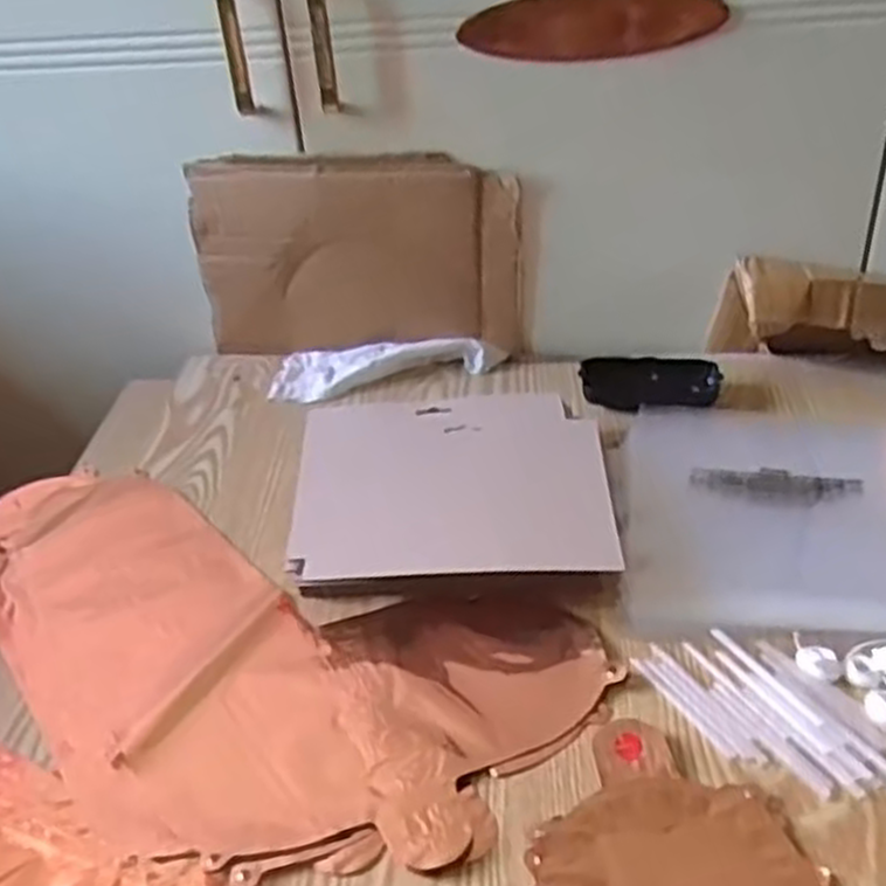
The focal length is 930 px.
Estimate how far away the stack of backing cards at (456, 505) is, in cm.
63.8
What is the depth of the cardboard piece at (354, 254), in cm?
79.4
